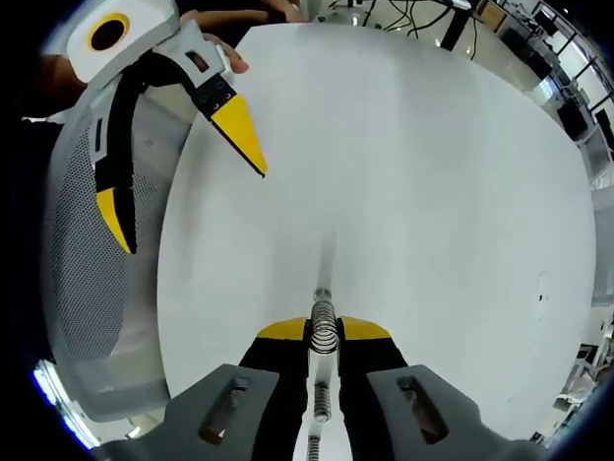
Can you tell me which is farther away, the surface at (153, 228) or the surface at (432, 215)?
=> The surface at (153, 228).
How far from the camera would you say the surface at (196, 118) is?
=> 23.9 cm.
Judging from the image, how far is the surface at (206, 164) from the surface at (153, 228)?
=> 12.6 cm.
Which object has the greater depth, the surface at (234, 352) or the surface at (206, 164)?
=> The surface at (206, 164).
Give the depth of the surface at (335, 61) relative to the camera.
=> 23.9 cm.
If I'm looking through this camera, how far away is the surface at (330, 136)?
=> 21.8 cm.
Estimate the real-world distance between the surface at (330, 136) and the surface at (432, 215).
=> 14.3 cm.
